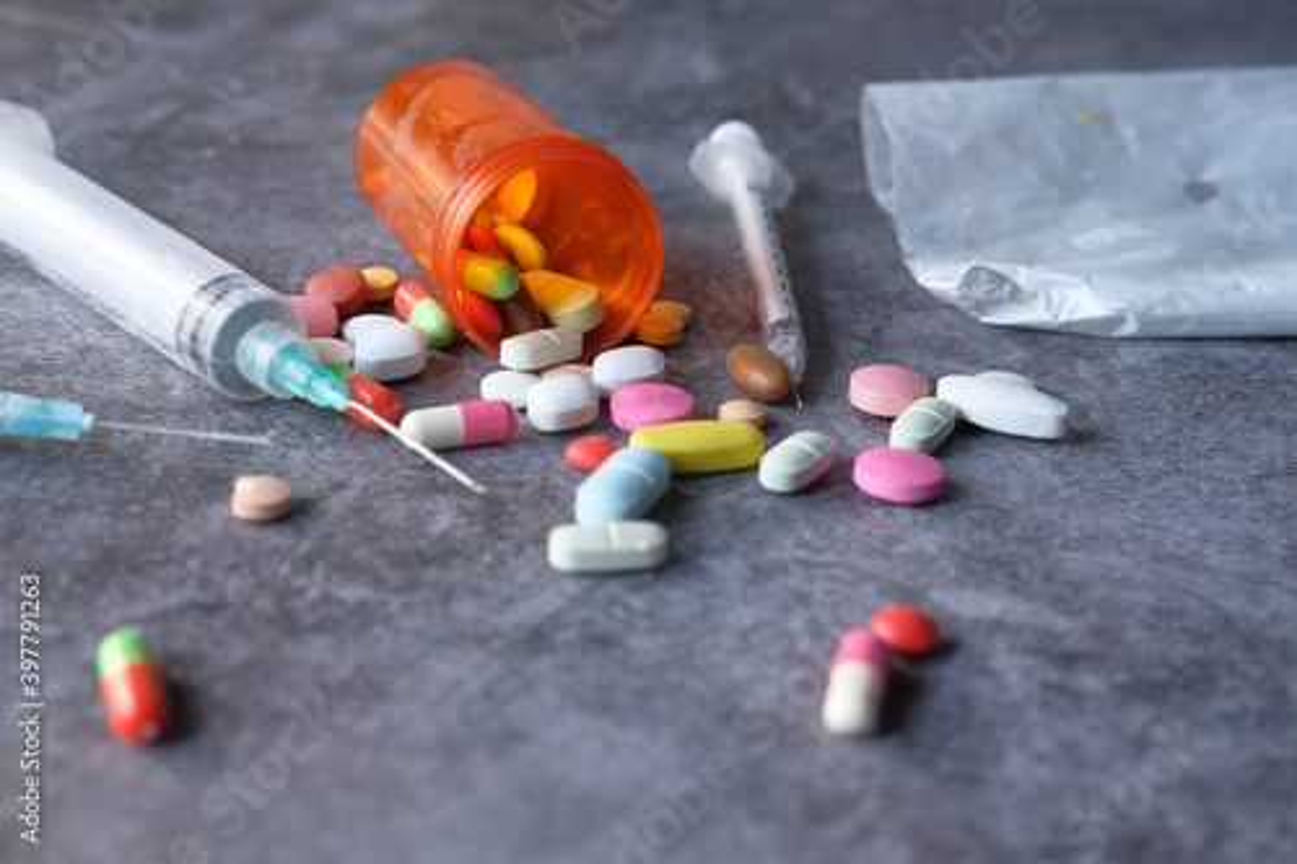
the syringe needle at <418, 450> range from camera - 300 mm
depth to the orange pill bottle at <509, 177> - 316 mm
real distance the orange pill bottle at <509, 177> to the small syringe at <758, 229> - 61 mm
closer to camera (the yellow pill at <704, 444> vs the small syringe at <758, 229>) - the yellow pill
the spot at <865, 27> depth value - 488 mm
